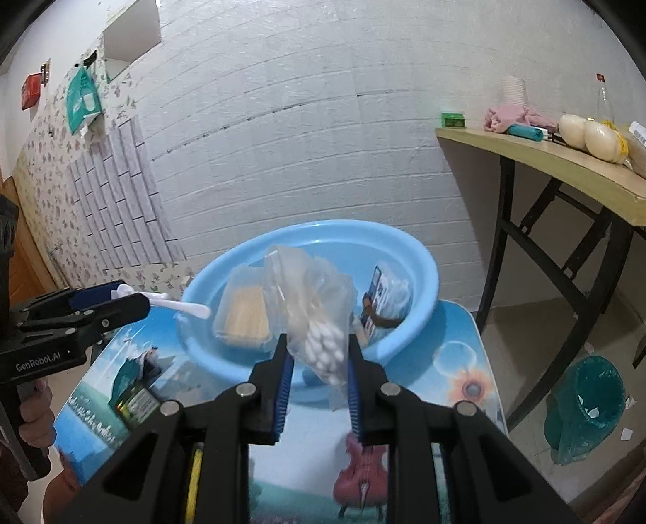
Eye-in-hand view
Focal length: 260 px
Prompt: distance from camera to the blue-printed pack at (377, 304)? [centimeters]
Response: About 24.3 cm from the camera.

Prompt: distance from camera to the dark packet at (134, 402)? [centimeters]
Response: About 19.5 cm from the camera.

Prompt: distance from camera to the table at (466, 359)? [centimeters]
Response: About 21.8 cm from the camera.

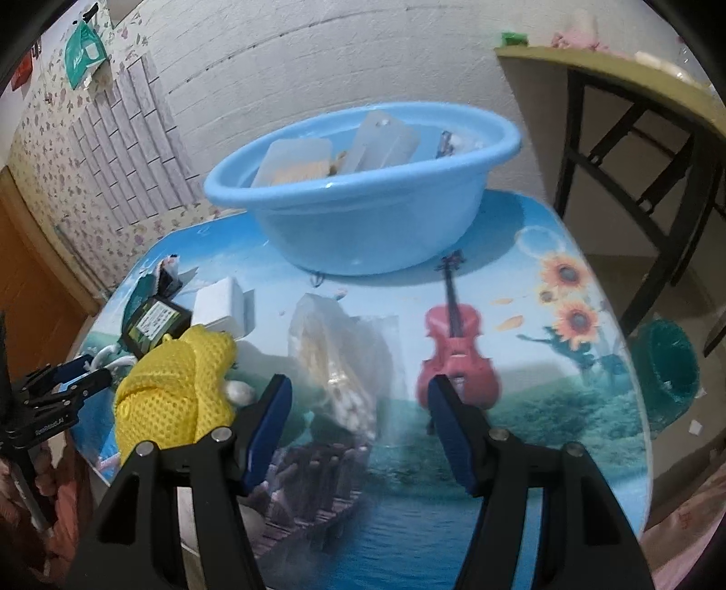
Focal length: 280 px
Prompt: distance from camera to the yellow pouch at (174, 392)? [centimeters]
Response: About 9.5 cm from the camera.

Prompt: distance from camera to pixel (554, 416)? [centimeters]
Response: About 11.2 cm from the camera.

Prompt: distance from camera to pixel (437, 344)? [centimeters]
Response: About 15.9 cm from the camera.

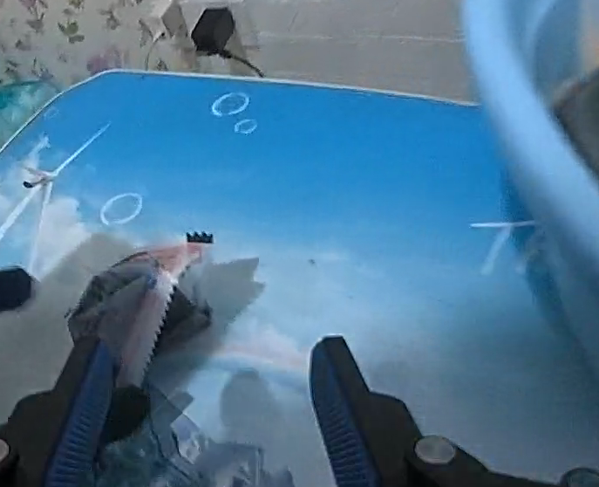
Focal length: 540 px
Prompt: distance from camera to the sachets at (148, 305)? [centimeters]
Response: About 16.1 cm from the camera.

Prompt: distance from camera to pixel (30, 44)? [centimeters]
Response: About 96.3 cm from the camera.

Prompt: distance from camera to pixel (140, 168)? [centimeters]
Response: About 25.9 cm from the camera.

